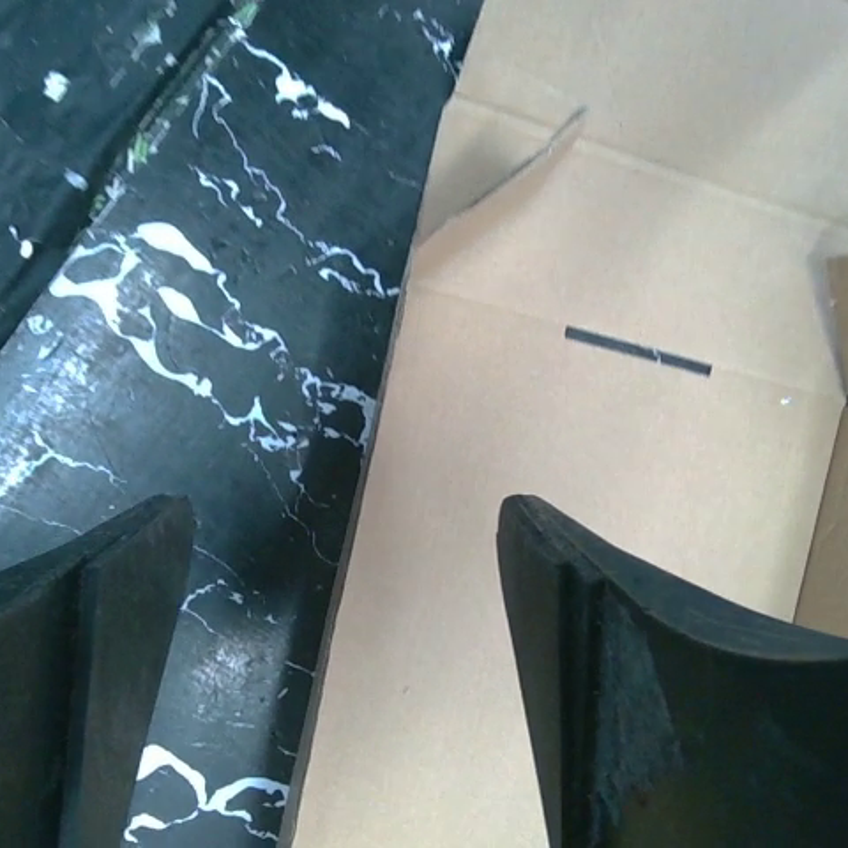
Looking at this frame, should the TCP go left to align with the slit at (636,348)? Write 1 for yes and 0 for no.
0
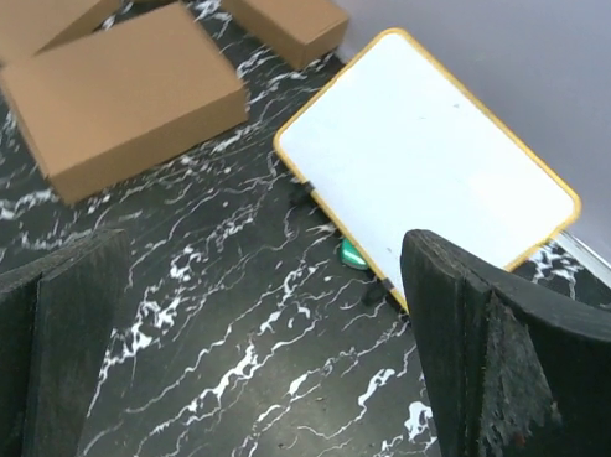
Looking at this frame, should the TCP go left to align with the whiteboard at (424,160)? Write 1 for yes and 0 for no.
0
